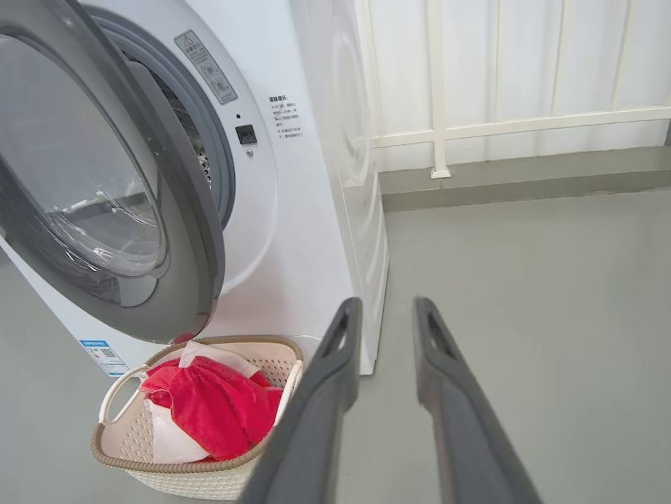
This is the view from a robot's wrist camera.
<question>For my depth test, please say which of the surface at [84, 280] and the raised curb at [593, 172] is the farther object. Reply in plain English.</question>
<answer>When the surface at [84, 280] and the raised curb at [593, 172] are compared by camera distance, the farther is the raised curb at [593, 172].</answer>
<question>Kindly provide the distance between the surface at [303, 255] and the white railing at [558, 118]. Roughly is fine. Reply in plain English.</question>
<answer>Straight-line distance, the surface at [303, 255] to the white railing at [558, 118]: 1261 millimeters.</answer>
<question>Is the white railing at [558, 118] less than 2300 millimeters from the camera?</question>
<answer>yes</answer>
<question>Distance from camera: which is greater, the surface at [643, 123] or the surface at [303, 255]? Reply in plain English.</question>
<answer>Looking at the surface at [643, 123] and the surface at [303, 255], the one further back is the surface at [643, 123].</answer>
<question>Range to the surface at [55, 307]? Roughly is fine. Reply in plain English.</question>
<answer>From the lens, the surface at [55, 307] is about 741 millimeters away.</answer>
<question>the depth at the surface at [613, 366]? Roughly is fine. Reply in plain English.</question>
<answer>The depth at the surface at [613, 366] is 585 millimeters.</answer>
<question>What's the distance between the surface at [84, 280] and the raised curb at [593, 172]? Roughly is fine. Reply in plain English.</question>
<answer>Between the surface at [84, 280] and the raised curb at [593, 172], the distance is 1520 millimeters.</answer>
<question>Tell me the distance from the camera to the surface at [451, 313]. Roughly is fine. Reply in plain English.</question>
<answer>The surface at [451, 313] is at a depth of 812 millimeters.</answer>
